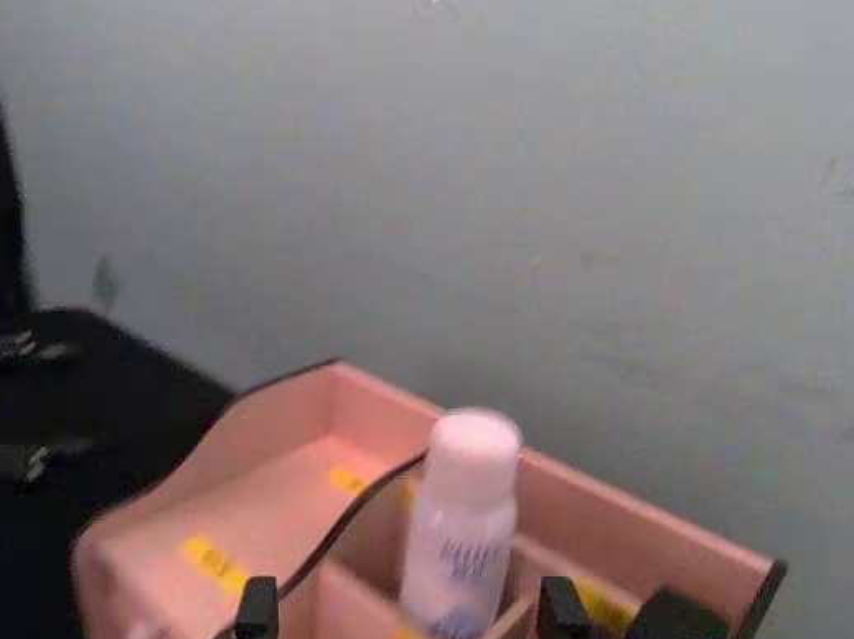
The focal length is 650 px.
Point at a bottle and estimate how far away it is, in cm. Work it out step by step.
Position in the image: (465, 508)
Edge pixels: (409, 520), (512, 535)
Apparent span = √((512 - 409)² + (535 - 520)²) = 104 px
Physical span ≈ 4.2 cm
Depth = focal length · physical span / apparent span = 650 · 4.2 / 104 = 26.2 cm
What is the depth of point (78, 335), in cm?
77.8
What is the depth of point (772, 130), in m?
0.308
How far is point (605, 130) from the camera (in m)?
0.359
